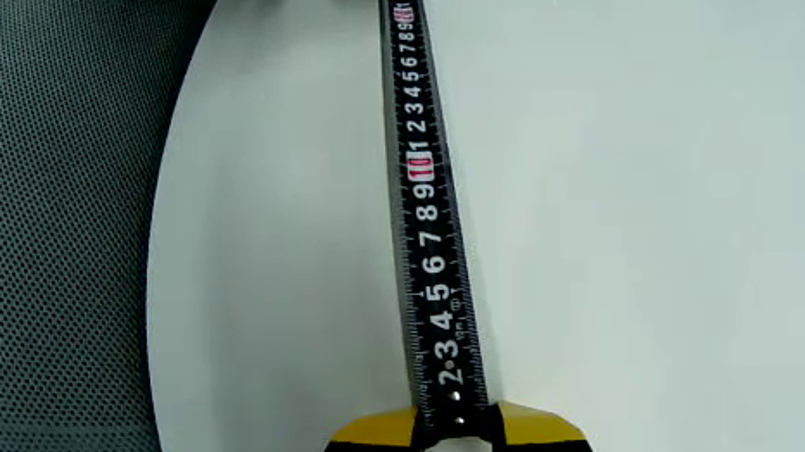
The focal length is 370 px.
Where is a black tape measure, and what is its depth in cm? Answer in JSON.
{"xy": [439, 316], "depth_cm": 12.2}
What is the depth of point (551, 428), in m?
0.086
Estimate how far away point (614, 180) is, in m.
0.148
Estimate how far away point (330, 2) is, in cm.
19.4
